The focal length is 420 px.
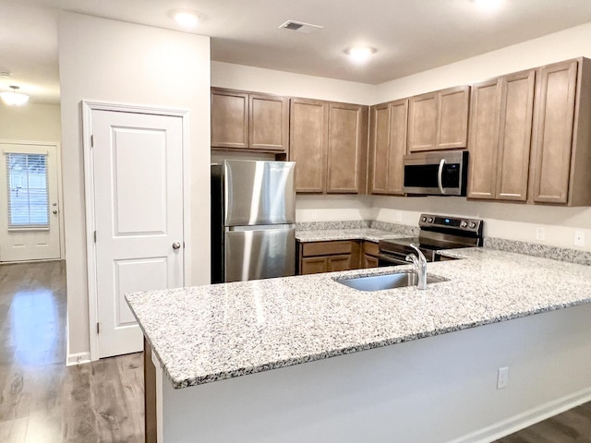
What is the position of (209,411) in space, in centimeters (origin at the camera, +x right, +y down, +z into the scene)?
(-33, 72, 159)

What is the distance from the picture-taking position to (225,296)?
2.05 metres

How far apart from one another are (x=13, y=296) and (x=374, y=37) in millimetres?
4919

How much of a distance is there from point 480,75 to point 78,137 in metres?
3.45

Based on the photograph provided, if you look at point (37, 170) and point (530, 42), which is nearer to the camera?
point (530, 42)

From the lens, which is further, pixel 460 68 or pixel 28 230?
pixel 28 230

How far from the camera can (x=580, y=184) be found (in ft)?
9.55

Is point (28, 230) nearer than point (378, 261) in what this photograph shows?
No

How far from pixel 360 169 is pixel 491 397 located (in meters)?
2.95

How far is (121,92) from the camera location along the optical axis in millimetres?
3188

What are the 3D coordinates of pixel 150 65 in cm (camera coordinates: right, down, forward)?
(-113, -122, 326)

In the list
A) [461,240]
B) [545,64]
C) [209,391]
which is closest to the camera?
[209,391]

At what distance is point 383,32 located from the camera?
3.26 metres

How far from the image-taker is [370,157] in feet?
15.7

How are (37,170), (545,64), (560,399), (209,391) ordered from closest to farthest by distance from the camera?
(209,391) < (560,399) < (545,64) < (37,170)

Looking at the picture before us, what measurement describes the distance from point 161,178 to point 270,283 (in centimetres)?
159

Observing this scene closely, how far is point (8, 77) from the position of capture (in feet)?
16.8

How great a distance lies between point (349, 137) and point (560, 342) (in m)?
2.90

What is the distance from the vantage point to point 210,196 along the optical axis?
11.8ft

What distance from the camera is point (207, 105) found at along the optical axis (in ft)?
11.5

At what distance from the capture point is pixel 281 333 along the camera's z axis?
5.12 ft

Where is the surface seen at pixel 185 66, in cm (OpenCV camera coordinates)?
(-89, -125, 339)

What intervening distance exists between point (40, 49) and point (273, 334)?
391 cm
